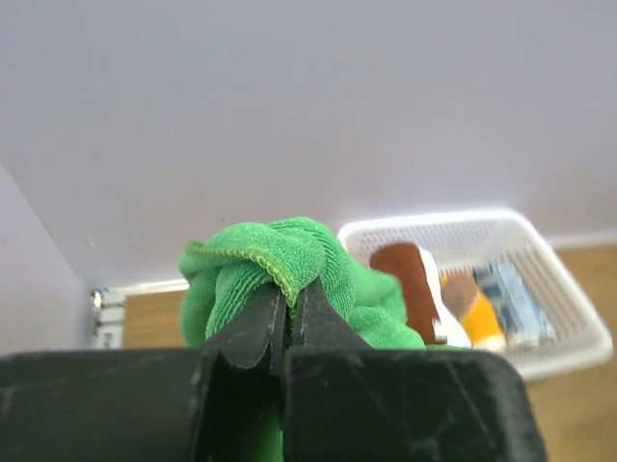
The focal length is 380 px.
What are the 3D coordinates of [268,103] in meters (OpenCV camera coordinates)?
(-0.046, -0.143, 0.404)

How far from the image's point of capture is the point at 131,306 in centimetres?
58.0

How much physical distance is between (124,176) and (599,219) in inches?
35.81

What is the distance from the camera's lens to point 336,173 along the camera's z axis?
0.516 meters

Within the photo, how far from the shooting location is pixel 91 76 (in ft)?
1.104

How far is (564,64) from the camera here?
1.497ft

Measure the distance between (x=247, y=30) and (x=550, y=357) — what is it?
20.00 inches

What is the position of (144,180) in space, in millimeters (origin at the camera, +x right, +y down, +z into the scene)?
(-198, -66, 444)

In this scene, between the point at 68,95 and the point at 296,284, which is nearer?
the point at 296,284

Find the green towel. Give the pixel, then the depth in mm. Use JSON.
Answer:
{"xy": [289, 255], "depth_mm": 128}

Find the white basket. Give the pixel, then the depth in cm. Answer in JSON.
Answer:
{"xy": [569, 328], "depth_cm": 52.7}

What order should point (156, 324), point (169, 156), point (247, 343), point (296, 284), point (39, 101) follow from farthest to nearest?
point (156, 324)
point (169, 156)
point (39, 101)
point (296, 284)
point (247, 343)

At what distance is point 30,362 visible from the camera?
0.108 ft

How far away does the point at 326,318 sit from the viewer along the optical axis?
9.5cm

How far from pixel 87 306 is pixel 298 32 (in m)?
0.484

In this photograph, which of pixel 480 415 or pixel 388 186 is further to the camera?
pixel 388 186

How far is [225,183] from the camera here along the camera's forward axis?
0.480 metres

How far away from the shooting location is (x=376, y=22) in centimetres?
36.0

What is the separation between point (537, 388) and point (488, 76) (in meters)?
0.447
